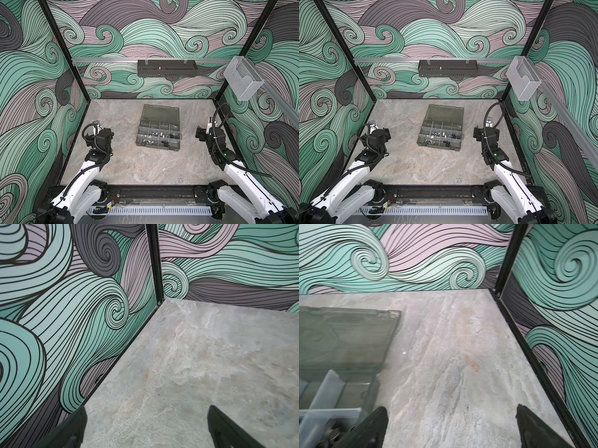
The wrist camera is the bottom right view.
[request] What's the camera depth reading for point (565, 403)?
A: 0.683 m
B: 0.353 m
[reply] B
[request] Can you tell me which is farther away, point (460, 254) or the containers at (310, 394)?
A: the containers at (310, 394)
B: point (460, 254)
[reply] B
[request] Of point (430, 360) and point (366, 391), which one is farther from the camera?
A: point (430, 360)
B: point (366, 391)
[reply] A
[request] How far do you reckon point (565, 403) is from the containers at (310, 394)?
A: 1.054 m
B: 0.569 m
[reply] B
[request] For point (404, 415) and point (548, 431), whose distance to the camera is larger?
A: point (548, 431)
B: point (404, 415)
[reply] B
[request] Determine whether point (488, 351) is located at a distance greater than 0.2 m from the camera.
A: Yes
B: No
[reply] A
